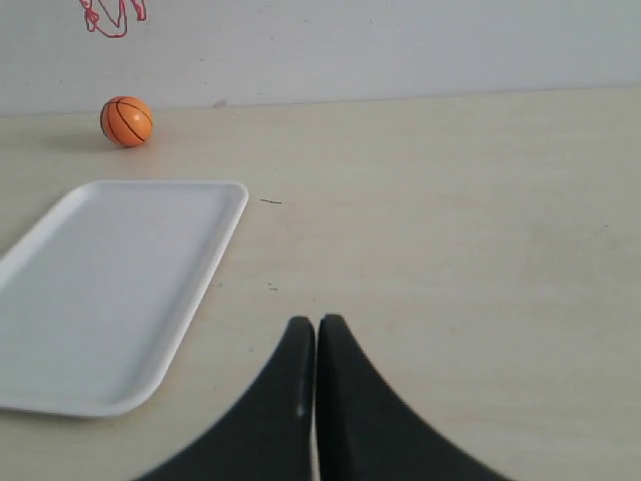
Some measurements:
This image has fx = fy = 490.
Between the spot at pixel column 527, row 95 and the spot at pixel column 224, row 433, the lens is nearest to the spot at pixel column 224, row 433.
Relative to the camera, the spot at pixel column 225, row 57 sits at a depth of 64 centimetres.
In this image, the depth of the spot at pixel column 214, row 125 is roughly 64 centimetres.
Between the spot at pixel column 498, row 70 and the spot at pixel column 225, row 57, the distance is 35 centimetres.
